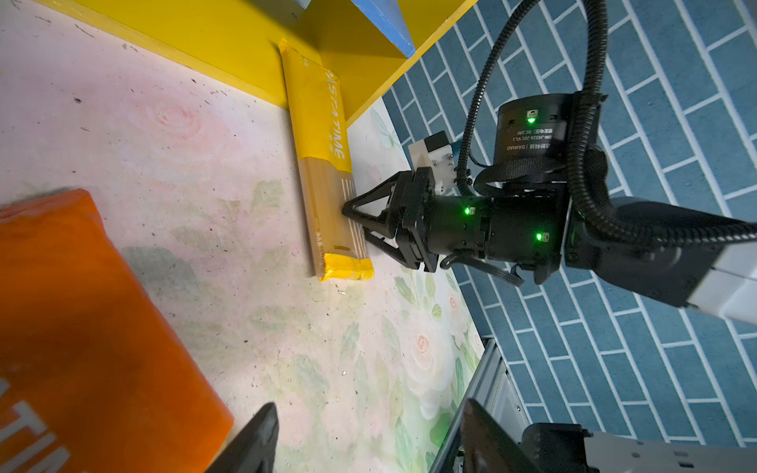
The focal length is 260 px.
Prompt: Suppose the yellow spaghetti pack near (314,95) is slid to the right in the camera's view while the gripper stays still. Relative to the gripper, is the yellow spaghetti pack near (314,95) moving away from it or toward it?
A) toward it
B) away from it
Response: A

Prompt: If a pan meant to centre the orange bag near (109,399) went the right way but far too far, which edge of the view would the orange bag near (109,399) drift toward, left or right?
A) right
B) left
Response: A

